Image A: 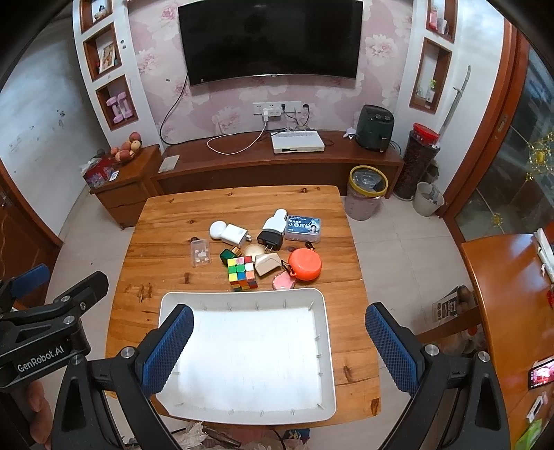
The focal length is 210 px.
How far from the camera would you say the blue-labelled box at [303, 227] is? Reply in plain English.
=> Looks like 51.8 centimeters.
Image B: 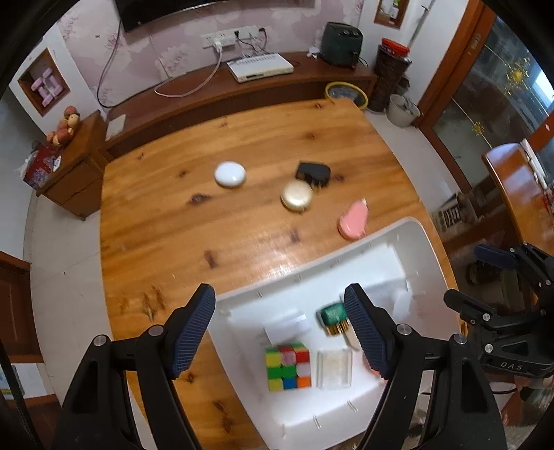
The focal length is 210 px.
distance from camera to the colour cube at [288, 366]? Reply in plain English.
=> The depth is 22.0 centimeters.
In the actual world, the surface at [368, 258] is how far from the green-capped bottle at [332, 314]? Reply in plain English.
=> 11.7 centimeters or so.
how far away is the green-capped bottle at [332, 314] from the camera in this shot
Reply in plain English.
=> Looks like 25.8 centimeters.
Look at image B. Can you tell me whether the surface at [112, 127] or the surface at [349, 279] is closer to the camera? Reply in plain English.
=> Pretty sure it's the surface at [349, 279].
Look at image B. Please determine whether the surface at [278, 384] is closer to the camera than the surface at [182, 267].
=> Yes
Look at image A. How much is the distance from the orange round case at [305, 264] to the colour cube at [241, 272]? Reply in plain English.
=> About 13.4 centimeters, straight-line.
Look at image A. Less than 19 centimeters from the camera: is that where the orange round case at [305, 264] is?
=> No
